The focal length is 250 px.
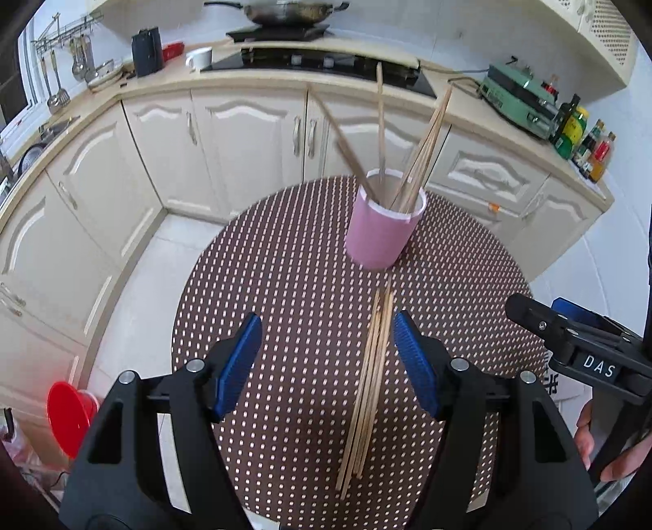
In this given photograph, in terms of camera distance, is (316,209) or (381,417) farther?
(316,209)

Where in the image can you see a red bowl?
(67, 412)

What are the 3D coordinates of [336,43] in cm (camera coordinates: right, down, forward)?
(2.6, -64.6, 58.2)

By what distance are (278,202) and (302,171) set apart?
18.08 inches

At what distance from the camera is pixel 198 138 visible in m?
0.749

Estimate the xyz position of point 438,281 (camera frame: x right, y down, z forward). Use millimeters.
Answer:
(159, 43, 335)

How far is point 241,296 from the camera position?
0.972 feet

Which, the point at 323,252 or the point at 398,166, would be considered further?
the point at 398,166

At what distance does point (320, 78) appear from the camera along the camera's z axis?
0.542 meters

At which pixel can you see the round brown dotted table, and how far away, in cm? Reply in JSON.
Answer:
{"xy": [285, 285], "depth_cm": 31.2}

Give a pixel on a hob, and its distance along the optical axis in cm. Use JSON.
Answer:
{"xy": [318, 61], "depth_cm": 59.2}

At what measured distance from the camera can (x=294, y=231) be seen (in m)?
0.360

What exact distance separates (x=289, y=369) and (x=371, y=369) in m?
0.091

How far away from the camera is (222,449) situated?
0.626 ft

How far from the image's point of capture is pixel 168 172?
0.916m

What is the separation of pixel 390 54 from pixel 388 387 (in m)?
0.834

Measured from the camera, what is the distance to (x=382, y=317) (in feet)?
0.967

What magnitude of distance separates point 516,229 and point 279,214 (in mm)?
892

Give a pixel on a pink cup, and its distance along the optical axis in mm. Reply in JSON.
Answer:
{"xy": [383, 232], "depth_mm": 274}

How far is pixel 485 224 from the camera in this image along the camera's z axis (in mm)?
797

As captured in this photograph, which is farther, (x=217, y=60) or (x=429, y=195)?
(x=217, y=60)
